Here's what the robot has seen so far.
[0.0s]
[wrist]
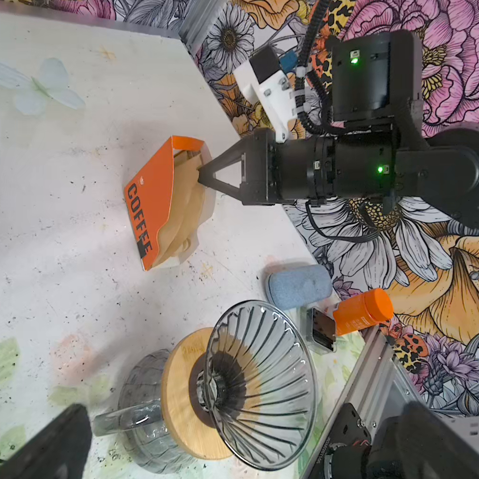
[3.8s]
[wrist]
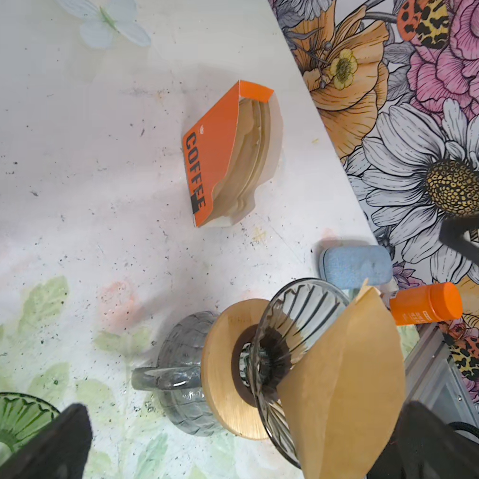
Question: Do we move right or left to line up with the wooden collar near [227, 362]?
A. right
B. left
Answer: B

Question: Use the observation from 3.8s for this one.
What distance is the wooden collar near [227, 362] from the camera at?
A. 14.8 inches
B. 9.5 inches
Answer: B

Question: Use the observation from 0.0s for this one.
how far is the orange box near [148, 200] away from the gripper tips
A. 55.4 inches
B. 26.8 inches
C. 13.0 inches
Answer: C

